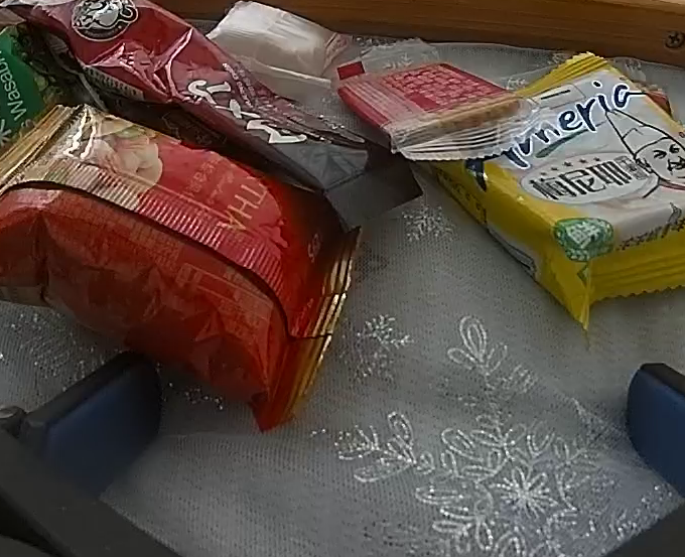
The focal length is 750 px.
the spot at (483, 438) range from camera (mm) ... 140
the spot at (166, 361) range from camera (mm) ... 144
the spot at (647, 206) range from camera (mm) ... 155
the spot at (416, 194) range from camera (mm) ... 174
